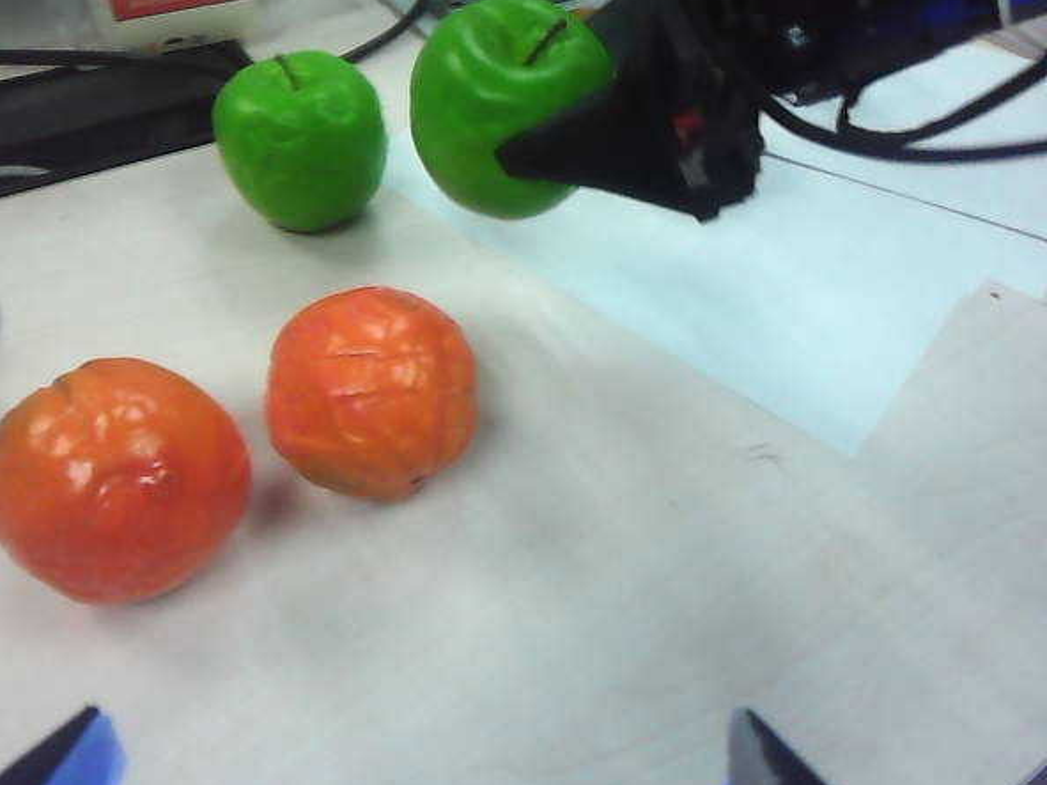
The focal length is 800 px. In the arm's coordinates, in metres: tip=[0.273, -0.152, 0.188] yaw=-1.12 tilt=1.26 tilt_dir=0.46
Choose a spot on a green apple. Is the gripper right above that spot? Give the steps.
Green apple: at (296, 117)
Going straight down, the gripper lands: below the image
Offset right in the image ≈ -0.084 m
Offset up in the image ≈ 0.291 m
Image right, in the arm's axes = (cos(yaw), sin(yaw)) = (cos(-1.12), sin(-1.12)) = (0.436, -0.900)
Image up, in the arm's axes = (-sin(yaw), cos(yaw)) = (0.900, 0.436)
Move = offset right · image right + offset up · image up = -0.084 · (0.436, -0.900) + 0.291 · (0.900, 0.436) = (0.225, 0.202) m
New position = tip + move = (0.273, -0.152) + (0.225, 0.202) = (0.498, 0.050) m
Distance to move = √(0.225² + 0.202²) = 0.302 m
Lined up (within 0.02 m)? 0.302 ≥ 0.02, so no
